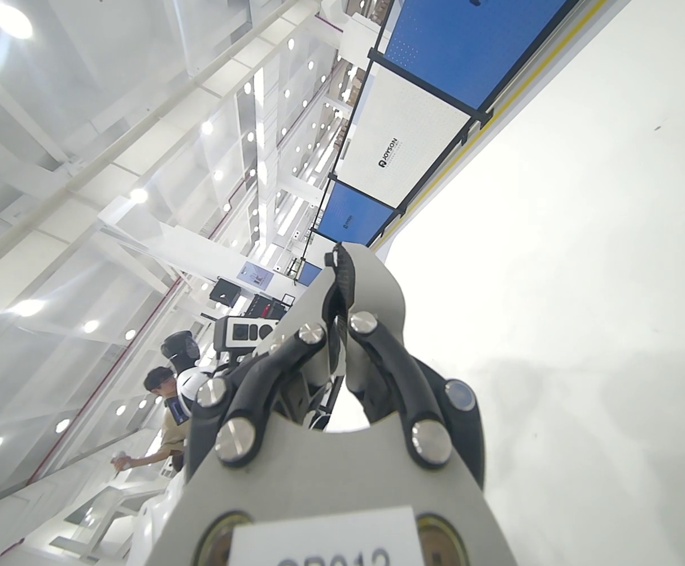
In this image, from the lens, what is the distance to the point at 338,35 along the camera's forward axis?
7.787 metres

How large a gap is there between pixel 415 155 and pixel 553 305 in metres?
2.770

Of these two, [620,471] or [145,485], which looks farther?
[145,485]

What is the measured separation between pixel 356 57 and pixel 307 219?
5344mm

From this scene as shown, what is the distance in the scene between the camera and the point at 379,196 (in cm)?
318.8

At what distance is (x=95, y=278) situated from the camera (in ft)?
17.993

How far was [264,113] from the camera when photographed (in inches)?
280.63

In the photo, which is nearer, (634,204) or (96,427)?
(634,204)

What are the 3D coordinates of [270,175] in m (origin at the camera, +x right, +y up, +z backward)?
(-2.191, 3.438, -7.759)

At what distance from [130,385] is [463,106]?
32.162 ft

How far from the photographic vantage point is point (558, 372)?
183 millimetres

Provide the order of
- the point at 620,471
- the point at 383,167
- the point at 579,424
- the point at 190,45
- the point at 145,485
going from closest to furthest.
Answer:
the point at 620,471, the point at 579,424, the point at 383,167, the point at 190,45, the point at 145,485

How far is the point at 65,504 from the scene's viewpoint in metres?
6.147

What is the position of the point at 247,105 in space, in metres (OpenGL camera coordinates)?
(-2.760, 5.239, -7.055)

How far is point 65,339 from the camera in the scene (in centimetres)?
550.8

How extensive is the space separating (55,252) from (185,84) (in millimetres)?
4389

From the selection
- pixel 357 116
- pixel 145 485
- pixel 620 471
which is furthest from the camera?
pixel 145 485

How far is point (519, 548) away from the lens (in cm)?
16.1

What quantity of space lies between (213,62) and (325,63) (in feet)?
13.107

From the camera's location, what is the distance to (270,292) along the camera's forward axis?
19.107 ft

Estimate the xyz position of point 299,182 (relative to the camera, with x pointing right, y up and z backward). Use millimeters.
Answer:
(-1319, 3262, -7924)

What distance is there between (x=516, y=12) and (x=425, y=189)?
4.803ft
